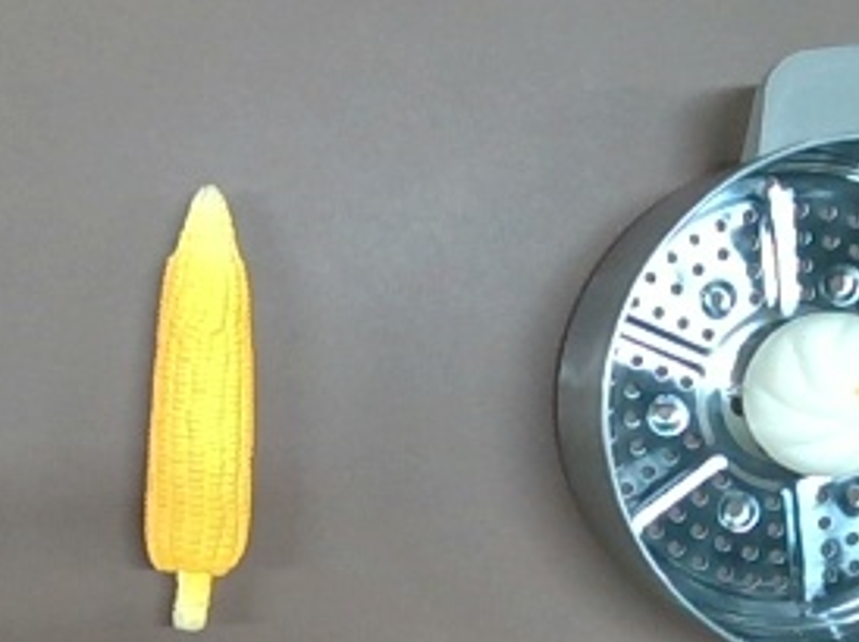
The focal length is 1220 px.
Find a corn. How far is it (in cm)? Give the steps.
Location: (202, 399)
Opposite edges: (191, 631), (213, 190)
Size in the image = sqrt((213 - 191)^2 + (631 - 190)^2) = 442 px
Real size: about 20.7 cm
Depth = focal length * real size / size in the image = 1220 * 20.7 / 442 = 57.1 cm
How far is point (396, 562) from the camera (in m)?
0.601
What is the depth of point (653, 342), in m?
0.578
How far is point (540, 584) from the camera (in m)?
0.603
